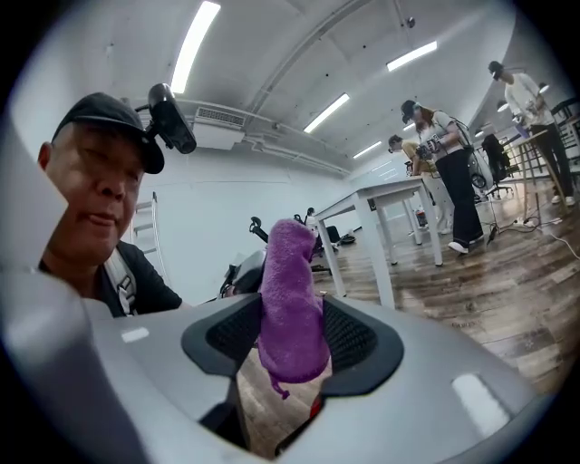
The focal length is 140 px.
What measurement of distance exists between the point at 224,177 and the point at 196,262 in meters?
1.732

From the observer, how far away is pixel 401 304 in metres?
0.661

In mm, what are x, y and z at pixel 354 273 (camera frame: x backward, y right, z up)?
(-1491, 723, -528)

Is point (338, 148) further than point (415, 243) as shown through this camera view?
Yes

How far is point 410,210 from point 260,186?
2.938 meters

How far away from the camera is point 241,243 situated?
2.468 metres

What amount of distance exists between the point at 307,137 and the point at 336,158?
1.967m

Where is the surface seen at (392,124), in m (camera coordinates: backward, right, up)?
(-3.677, 3.698, 3.868)

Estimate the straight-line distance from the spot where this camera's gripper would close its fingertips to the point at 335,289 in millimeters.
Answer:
1351

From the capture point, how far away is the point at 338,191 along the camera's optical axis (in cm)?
543.4

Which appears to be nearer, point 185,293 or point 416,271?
point 416,271

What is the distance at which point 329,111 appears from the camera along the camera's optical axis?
2.295 meters

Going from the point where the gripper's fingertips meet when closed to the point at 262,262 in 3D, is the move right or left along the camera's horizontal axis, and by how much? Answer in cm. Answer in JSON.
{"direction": "left", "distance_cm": 2.1}

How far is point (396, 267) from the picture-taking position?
116.9 centimetres

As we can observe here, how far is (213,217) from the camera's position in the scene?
2242mm

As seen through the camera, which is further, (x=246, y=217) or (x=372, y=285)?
(x=246, y=217)

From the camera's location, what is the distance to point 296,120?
3212mm

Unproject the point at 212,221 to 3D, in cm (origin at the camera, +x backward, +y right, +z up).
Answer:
(-221.1, -142.9, 12.1)

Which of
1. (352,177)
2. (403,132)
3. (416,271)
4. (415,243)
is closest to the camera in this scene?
(416,271)

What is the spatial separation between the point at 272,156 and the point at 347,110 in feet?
8.898

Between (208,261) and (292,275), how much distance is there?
2.414 meters

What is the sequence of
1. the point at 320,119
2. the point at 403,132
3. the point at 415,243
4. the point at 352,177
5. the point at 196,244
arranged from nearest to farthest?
the point at 415,243 → the point at 196,244 → the point at 320,119 → the point at 403,132 → the point at 352,177

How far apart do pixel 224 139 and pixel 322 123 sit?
304.1 cm

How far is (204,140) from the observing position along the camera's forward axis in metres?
2.052

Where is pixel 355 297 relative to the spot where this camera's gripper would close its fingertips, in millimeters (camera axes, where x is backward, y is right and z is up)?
(-874, 509, -507)

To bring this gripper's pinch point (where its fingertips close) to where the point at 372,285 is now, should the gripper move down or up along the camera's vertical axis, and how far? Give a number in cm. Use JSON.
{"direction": "down", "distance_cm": 45.5}

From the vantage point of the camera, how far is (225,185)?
252.2 centimetres
